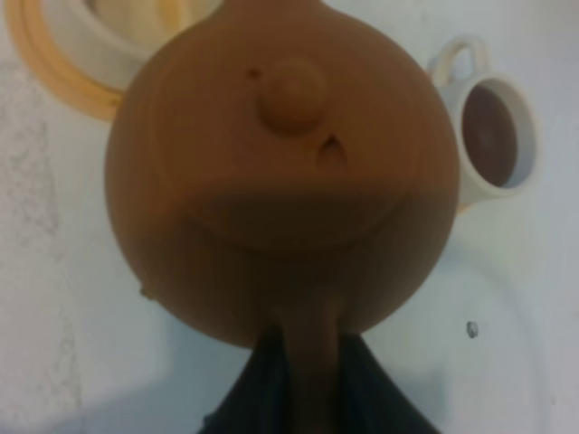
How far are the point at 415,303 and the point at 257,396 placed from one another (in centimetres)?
18.3

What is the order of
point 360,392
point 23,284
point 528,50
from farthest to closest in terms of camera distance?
point 528,50 > point 23,284 > point 360,392

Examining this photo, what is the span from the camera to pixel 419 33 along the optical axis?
0.27 meters

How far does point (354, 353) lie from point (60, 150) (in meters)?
0.13

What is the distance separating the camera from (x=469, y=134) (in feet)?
0.78

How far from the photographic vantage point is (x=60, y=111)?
7.28 inches

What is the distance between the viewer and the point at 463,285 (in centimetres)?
27.7

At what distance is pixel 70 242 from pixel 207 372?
0.07 metres

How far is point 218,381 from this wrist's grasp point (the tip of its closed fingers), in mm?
97

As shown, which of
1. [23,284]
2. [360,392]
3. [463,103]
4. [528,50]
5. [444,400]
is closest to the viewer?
[360,392]

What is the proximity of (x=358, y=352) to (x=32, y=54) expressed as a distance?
0.476ft

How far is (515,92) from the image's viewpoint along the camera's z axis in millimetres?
247

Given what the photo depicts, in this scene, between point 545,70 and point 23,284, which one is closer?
point 23,284

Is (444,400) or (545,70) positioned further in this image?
(545,70)

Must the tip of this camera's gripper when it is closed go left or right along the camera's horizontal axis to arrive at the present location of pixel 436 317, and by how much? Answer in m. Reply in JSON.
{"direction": "right", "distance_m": 0.067}

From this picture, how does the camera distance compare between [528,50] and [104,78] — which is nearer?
[104,78]

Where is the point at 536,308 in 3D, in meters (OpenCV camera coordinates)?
(0.133, 0.049, 0.304)

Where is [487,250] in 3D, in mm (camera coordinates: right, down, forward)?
(101, 17, 288)

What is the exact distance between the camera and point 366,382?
93 mm

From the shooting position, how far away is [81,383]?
0.600 ft

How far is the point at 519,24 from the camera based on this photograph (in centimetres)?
31.3

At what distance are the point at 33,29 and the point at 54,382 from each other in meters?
0.11

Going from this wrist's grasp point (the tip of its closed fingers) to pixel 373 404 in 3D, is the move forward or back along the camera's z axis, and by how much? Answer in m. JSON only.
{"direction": "back", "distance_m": 0.034}

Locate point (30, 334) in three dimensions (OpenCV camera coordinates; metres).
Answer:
(-0.083, 0.037, 0.176)

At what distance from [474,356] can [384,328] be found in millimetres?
60

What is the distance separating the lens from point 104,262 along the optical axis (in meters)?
0.19

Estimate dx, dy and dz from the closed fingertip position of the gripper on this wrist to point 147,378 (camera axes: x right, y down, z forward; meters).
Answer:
(-0.053, 0.026, 0.074)
